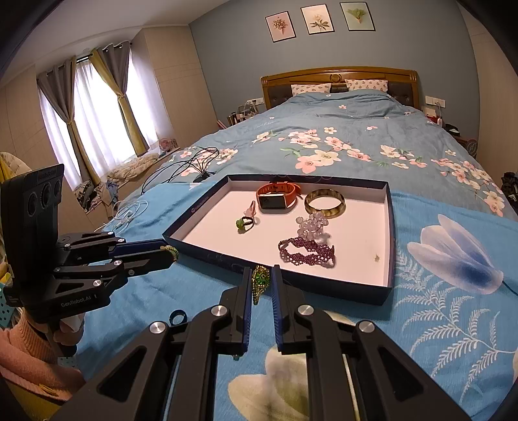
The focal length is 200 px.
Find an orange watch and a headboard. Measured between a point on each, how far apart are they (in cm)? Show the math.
Orange watch: at (274, 195), depth: about 29.6 cm
Headboard: at (275, 86), depth: about 193.1 cm
Offset in the image plane: about 158.1 cm
Depth offset = 193.1 - 29.6 = 163.5 cm
Total distance = sqrt(offset in the image plane^2 + depth offset^2) = sqrt(158.1^2 + 163.5^2) = 227.4 cm
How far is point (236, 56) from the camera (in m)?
1.901
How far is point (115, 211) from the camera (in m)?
1.730
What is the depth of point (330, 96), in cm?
152.2
